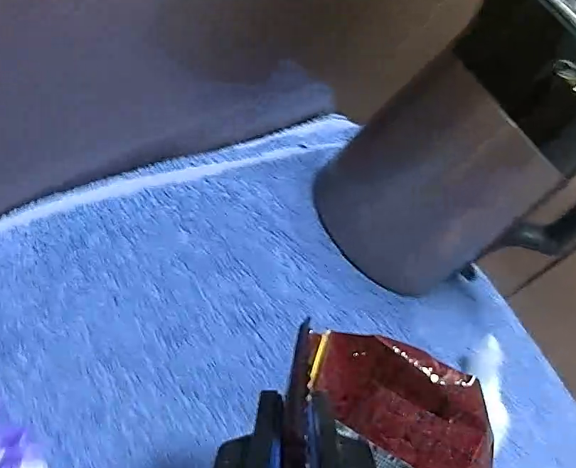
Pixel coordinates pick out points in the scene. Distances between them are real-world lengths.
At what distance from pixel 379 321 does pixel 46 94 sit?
26.0 centimetres

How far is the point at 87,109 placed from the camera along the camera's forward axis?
0.203 meters

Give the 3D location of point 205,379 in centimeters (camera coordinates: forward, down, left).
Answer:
(21.4, 7.5, 4.3)

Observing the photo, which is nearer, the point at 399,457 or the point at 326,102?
the point at 399,457

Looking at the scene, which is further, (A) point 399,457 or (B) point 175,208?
(B) point 175,208

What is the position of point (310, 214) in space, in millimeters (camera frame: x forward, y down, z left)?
(344, -16, -18)

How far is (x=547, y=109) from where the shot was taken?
9.63 inches

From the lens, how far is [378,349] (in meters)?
0.137

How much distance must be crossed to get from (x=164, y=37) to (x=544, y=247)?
1.134 feet

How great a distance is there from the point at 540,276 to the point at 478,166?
883mm

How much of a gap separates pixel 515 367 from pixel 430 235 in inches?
7.06

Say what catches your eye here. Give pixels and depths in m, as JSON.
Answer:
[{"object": "red snack wrapper", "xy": [402, 415], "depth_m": 0.125}, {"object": "blue towel", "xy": [130, 294], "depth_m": 0.222}]

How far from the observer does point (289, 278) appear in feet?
0.956

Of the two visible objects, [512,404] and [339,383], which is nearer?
[339,383]

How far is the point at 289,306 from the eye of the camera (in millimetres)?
275

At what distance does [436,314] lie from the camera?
1.159 feet

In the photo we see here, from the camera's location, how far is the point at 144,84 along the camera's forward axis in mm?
222

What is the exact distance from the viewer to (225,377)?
8.69 inches
